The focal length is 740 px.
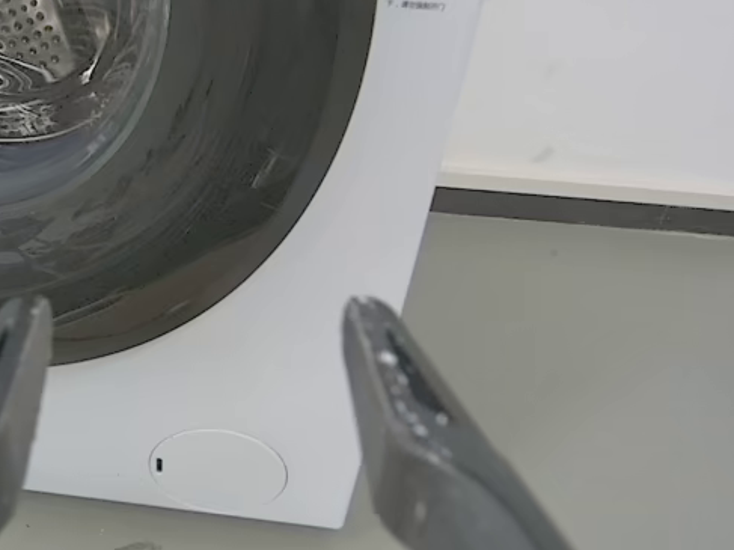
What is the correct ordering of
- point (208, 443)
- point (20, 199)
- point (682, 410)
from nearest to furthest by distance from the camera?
1. point (20, 199)
2. point (208, 443)
3. point (682, 410)

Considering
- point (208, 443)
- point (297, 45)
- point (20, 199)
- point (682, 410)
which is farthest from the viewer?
point (682, 410)

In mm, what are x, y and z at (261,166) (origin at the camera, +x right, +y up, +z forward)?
(-55, 57, 381)

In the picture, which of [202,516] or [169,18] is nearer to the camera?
[169,18]

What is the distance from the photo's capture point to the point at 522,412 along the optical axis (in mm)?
872

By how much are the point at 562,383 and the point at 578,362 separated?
4.9 centimetres

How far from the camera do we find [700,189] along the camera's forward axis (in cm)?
118.8

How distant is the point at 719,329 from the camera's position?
105.3 centimetres

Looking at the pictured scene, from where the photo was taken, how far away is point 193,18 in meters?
0.35

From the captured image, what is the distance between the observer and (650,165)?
116.1cm

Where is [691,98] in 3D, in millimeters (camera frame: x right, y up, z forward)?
(416, 235, 1100)

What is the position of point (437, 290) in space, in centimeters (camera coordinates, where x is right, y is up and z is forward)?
(8.6, -1.9, 103.3)

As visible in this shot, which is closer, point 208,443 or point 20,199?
point 20,199

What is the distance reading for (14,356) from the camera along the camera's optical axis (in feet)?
0.29

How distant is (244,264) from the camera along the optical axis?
16.12 inches

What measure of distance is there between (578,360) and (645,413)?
9.4 centimetres

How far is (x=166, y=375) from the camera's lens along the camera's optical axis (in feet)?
1.77

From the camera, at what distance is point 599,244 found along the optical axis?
1.18 metres

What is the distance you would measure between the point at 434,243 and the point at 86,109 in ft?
2.44

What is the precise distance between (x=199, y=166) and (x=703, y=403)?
28.96 inches

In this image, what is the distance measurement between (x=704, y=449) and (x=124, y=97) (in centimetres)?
73.0

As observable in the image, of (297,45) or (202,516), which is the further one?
(202,516)

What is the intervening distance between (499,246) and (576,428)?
0.35 m
